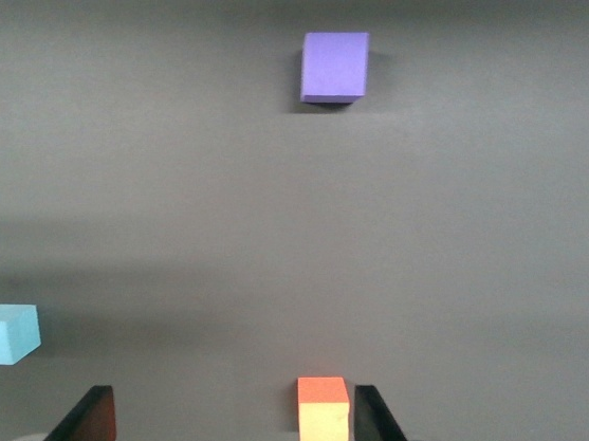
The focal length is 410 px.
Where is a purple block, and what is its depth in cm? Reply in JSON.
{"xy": [333, 55], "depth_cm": 41.5}
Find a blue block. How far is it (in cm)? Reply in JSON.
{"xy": [2, 332], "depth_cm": 50.8}
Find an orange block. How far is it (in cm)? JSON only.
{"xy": [321, 396], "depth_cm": 51.9}
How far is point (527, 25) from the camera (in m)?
0.443
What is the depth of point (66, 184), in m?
0.516
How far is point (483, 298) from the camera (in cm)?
51.6
